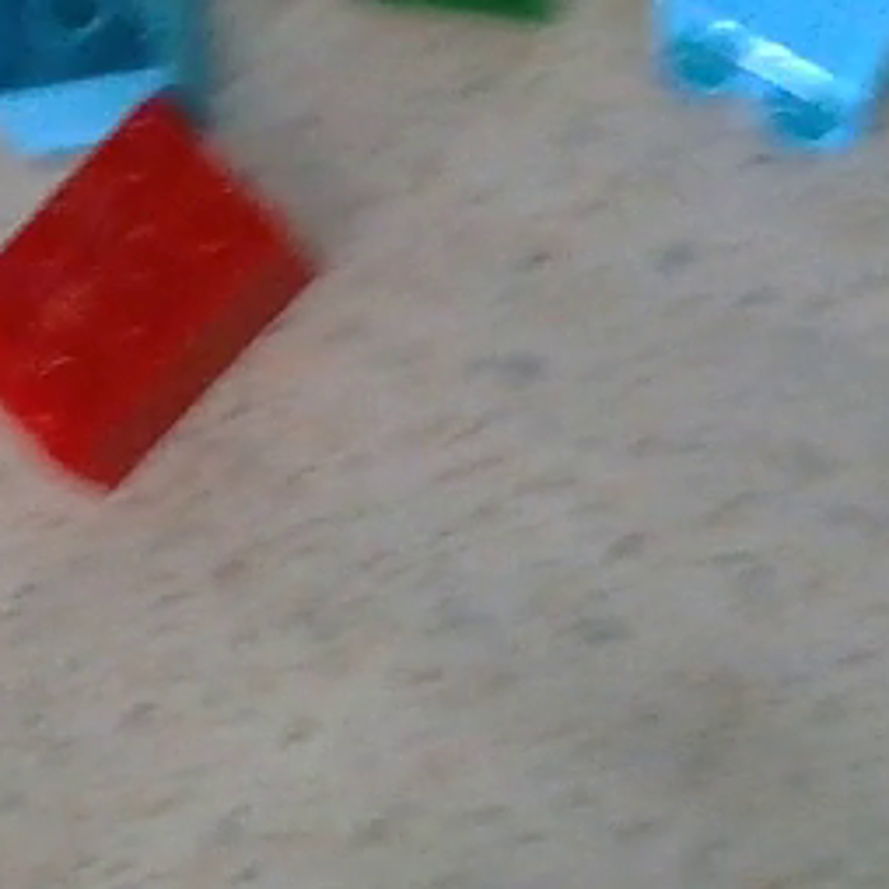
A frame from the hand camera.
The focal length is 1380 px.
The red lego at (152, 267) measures 4.5 cm across.
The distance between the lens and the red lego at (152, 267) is 19.0 cm.
